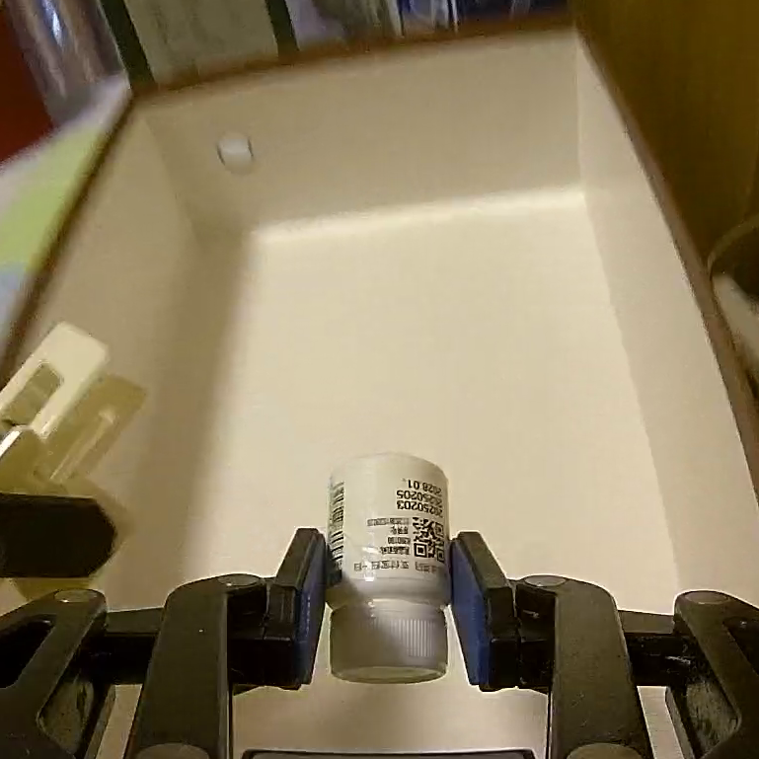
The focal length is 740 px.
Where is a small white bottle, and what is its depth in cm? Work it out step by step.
Pixel: (390, 547)
Endpoints: (388, 453), (388, 684)
Apparent size = 684 - 453 = 231 px
True size ~ 4.2 cm
Distance from the camera = focal length * true size / apparent size = 740 * 4.2 / 231 = 13.5 cm
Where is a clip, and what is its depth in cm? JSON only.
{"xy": [35, 411], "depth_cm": 17.4}
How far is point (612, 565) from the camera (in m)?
0.273
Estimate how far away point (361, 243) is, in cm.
42.0
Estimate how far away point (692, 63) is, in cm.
62.3
